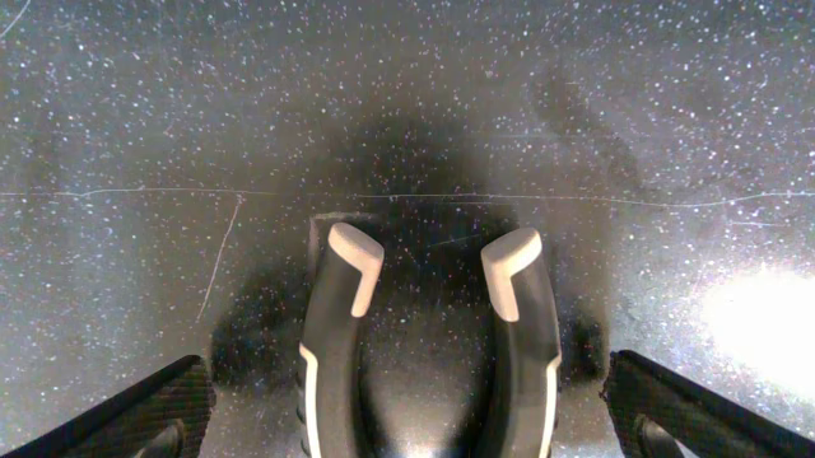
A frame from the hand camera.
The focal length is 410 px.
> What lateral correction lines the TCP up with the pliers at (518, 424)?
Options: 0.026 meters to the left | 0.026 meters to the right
0.026 meters to the right
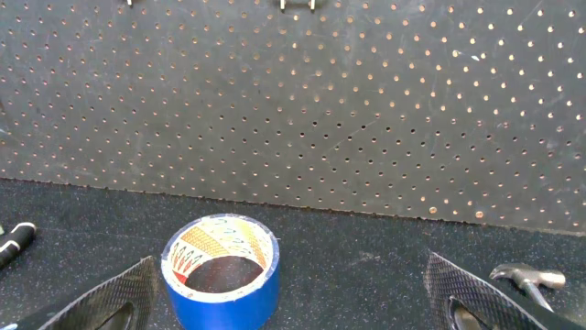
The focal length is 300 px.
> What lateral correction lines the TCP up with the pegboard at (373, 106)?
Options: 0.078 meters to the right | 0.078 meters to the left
0.078 meters to the right
